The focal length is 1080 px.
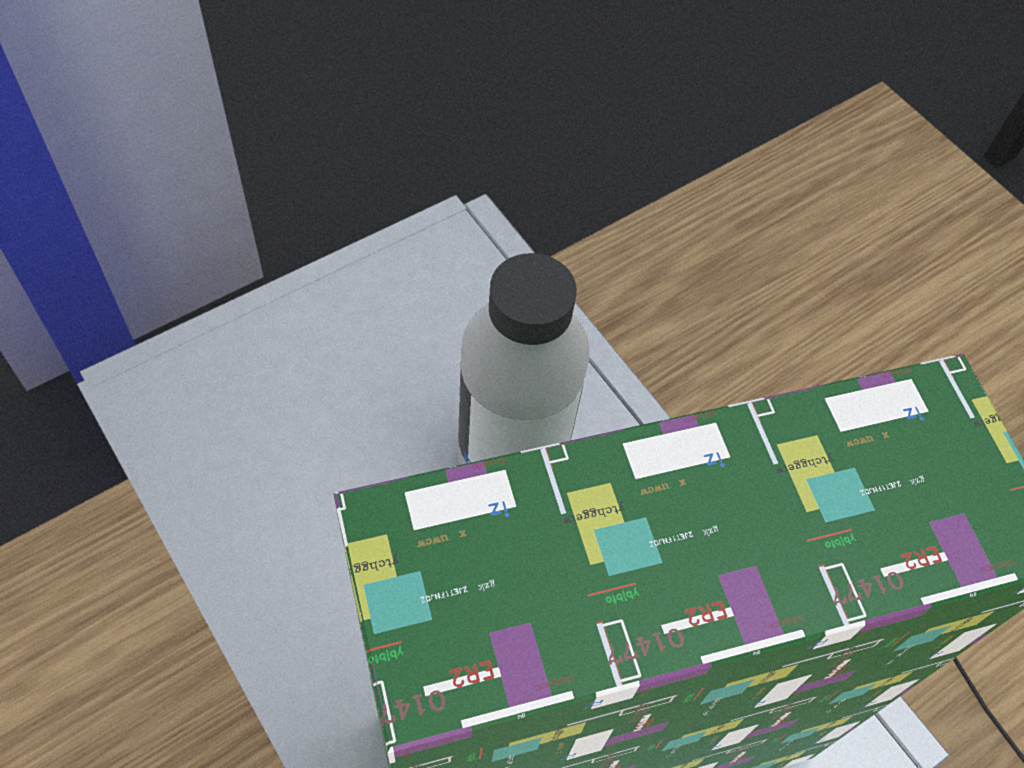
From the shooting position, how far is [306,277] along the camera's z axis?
51.8 centimetres

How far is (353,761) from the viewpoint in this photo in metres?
0.41

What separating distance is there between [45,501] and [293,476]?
1.57 meters

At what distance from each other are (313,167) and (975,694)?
170.3 cm

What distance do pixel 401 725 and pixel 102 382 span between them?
321mm

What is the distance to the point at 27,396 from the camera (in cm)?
196.1

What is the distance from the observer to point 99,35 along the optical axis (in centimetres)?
149.5

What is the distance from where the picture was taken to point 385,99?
2.39 m

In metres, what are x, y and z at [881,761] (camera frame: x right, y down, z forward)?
(0.143, 0.147, 0.418)

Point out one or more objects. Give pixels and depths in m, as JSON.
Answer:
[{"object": "bottle", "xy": [522, 361], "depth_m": 0.380}]

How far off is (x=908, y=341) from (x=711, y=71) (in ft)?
4.75

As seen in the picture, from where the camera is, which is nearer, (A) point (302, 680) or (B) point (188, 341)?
(A) point (302, 680)

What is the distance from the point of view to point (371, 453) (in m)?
0.47

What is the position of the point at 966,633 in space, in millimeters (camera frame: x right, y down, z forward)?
(115, 63, 273)

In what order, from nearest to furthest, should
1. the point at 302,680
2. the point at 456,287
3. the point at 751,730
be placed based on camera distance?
the point at 751,730, the point at 302,680, the point at 456,287

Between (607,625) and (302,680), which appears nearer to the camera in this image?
(607,625)

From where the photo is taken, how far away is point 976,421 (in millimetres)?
258

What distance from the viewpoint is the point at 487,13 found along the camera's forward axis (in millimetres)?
2550
